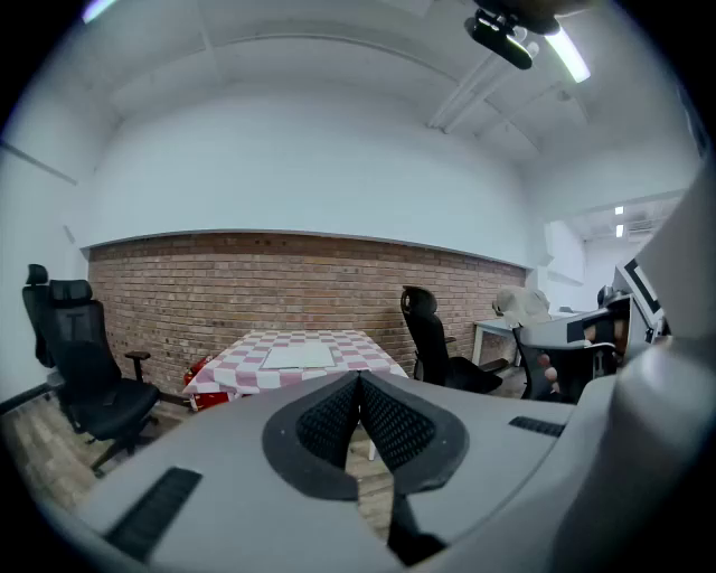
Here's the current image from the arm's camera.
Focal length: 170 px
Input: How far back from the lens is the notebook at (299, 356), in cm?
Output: 71.7 centimeters
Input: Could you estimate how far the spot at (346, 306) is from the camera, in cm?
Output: 122.7 centimeters
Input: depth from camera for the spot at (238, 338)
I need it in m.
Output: 1.034 meters
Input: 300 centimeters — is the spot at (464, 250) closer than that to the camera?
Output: yes
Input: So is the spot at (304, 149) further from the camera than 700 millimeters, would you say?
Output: yes
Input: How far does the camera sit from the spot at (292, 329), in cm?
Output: 113.1 centimeters
